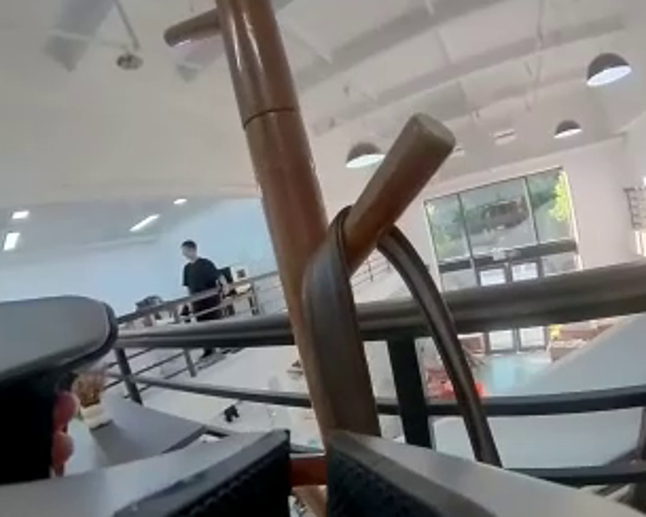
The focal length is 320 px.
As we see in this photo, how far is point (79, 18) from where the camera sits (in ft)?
6.458

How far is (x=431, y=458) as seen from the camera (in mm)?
75

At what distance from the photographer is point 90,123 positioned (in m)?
2.842

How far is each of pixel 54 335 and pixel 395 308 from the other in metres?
0.583

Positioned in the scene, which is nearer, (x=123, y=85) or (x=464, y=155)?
(x=123, y=85)

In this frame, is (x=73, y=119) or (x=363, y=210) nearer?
(x=363, y=210)

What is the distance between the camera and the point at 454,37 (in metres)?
3.614

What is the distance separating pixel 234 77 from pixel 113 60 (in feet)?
12.156

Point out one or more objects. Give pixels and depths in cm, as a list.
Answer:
- dark strap [320, 323]: 12.9 cm

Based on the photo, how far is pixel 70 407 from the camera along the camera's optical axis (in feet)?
0.376

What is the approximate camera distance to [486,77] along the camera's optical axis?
14.405ft

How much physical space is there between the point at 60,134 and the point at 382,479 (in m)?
3.939

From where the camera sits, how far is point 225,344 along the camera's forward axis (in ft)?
2.940

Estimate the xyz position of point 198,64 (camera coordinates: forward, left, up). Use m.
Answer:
(3.277, 1.413, 2.256)

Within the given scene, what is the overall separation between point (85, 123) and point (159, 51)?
1.087 meters

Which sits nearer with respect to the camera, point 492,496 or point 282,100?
point 492,496

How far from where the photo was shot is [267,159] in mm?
154

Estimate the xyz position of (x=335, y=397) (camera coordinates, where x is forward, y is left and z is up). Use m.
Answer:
(0.126, -0.006, -0.058)
